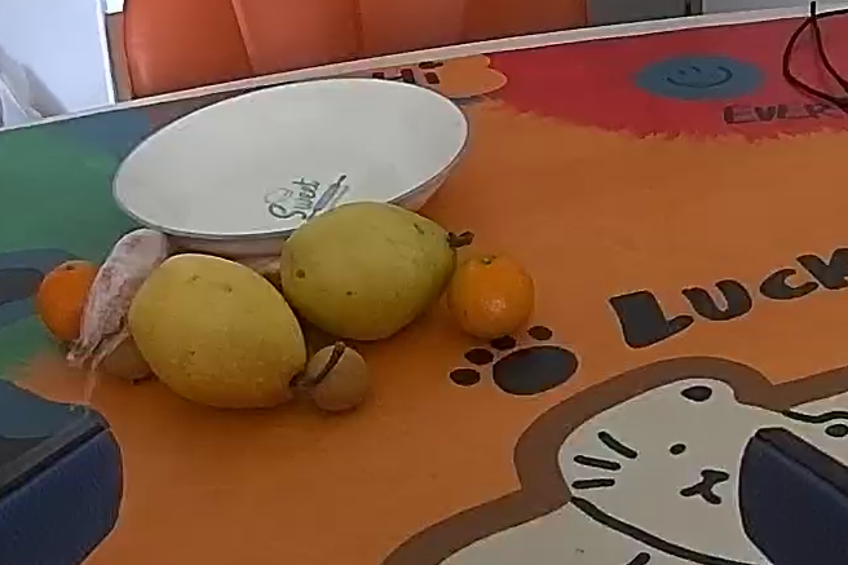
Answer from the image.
From where the camera stands, is the small round brownish fruit at (336, 378) or the white plate closer? -> the small round brownish fruit
need width of the yellow fruit at (215, 331)
A rough figure will do. -> 76 mm
Report the depth value at the yellow fruit at (215, 331). A rough figure will do. -> 377 mm
